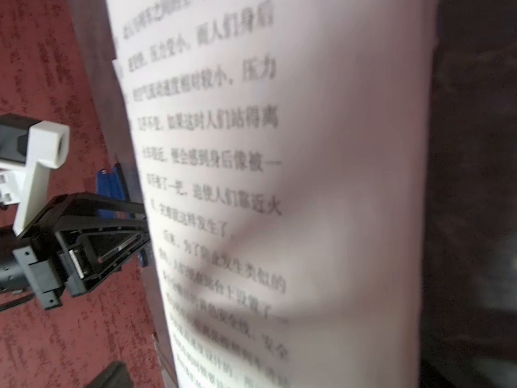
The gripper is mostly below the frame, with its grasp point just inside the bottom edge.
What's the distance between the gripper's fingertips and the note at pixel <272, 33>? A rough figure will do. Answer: 9 cm
